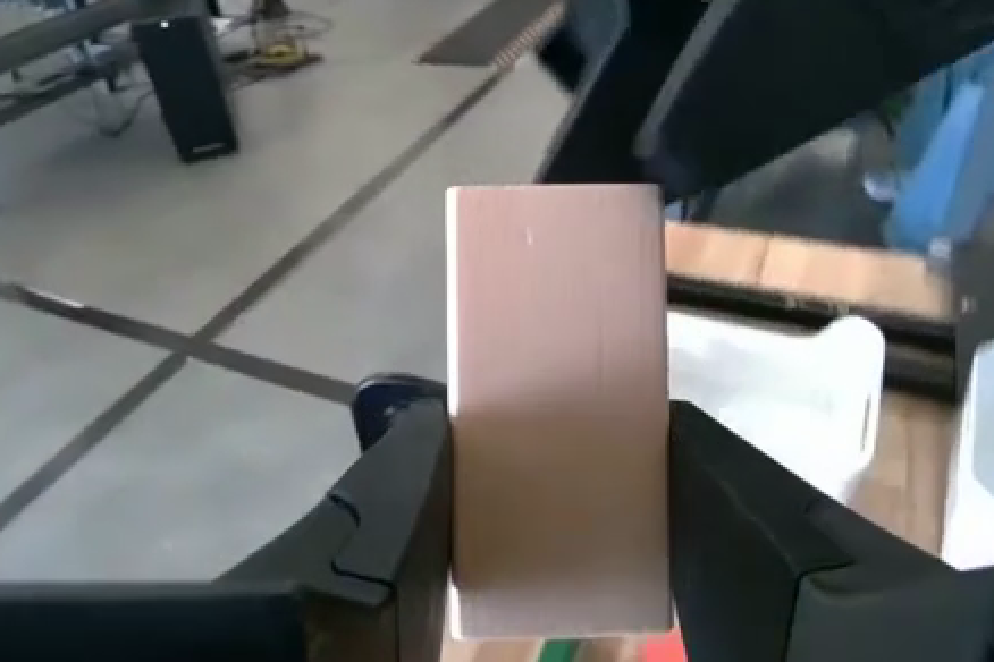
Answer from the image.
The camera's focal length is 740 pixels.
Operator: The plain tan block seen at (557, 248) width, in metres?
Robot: 0.030 m.
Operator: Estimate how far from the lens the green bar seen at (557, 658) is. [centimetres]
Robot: 37.8 cm.
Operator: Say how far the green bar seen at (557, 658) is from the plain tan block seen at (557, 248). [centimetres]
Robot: 33.3 cm.
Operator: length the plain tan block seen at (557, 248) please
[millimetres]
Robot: 62 mm.
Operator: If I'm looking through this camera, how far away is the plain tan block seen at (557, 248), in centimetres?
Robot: 10.3 cm.
